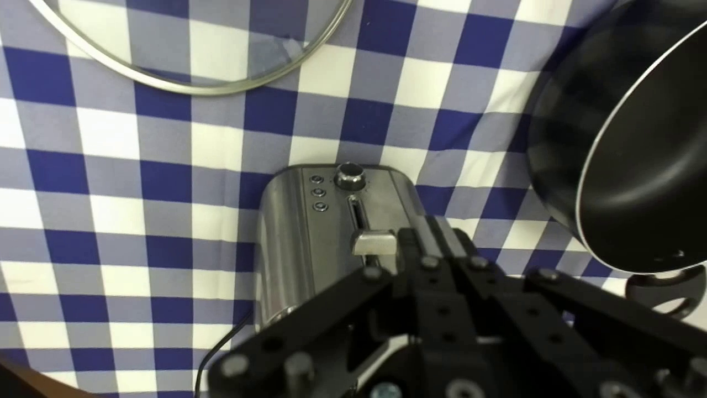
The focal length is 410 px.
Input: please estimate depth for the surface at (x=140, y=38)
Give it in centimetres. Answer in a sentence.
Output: Relative to the camera, the surface at (x=140, y=38) sits at a depth of 30.7 cm.
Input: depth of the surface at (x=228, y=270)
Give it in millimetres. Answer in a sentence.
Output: Measured from the camera, the surface at (x=228, y=270) is 431 mm away.
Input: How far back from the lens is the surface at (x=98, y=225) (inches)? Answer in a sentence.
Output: In camera coordinates, the surface at (x=98, y=225) has a depth of 15.1 in.
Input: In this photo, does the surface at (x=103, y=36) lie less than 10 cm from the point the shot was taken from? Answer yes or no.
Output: no
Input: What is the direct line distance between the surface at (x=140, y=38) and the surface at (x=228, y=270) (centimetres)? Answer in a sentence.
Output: The vector from the surface at (x=140, y=38) to the surface at (x=228, y=270) has a length of 23.4 cm.
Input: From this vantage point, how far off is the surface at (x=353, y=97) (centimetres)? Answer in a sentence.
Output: Relative to the camera, the surface at (x=353, y=97) sits at a depth of 35.4 cm.
